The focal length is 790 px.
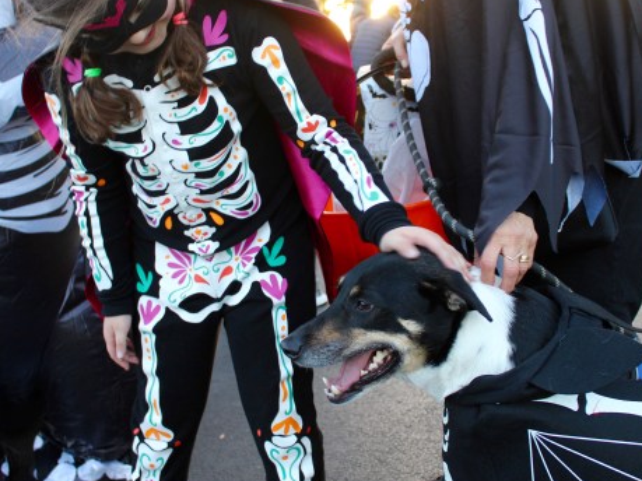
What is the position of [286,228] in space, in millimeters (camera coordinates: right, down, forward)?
(-96, -33, 2181)

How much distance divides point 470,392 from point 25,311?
1.90 meters

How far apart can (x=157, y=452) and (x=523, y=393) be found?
3.35 ft

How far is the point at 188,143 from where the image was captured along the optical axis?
197cm

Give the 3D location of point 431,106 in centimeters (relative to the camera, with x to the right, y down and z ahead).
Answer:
(31, -37, 217)

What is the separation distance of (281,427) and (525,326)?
724mm

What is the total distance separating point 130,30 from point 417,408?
222 cm

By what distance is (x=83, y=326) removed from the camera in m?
3.07

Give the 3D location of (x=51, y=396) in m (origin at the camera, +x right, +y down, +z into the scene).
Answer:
(-1.06, 0.61, 3.12)

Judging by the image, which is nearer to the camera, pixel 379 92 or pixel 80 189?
pixel 80 189

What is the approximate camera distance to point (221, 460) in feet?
10.9

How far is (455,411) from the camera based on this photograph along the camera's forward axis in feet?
5.98

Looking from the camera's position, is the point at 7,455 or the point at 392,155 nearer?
the point at 392,155

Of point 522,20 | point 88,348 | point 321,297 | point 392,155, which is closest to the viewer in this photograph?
point 522,20

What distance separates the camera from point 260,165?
6.97 ft

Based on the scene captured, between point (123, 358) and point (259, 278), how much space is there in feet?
1.65

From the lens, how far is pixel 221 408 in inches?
148

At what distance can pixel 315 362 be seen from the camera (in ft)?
6.33

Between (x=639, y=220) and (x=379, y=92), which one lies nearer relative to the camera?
(x=639, y=220)

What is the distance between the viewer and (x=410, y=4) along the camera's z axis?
2208 mm

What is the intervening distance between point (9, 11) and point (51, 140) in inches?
36.1

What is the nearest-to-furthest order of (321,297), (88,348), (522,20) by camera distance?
(522,20) → (88,348) → (321,297)

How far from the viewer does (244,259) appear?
2.12 meters
